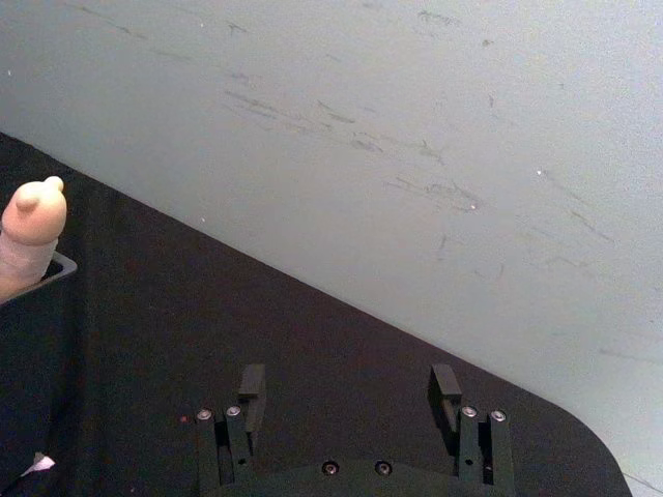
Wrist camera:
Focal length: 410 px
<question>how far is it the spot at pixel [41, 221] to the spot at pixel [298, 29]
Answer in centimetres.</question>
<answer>31.7</answer>
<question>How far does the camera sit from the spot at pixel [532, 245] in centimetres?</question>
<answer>38.3</answer>
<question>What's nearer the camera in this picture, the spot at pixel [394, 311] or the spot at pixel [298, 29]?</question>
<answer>spot at pixel [298, 29]</answer>
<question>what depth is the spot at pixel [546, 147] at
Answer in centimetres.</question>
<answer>35.1</answer>
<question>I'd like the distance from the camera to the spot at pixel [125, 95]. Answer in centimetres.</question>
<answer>44.7</answer>
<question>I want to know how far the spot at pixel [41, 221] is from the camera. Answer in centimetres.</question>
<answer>13.1</answer>
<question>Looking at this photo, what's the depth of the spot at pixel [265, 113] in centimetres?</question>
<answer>41.1</answer>
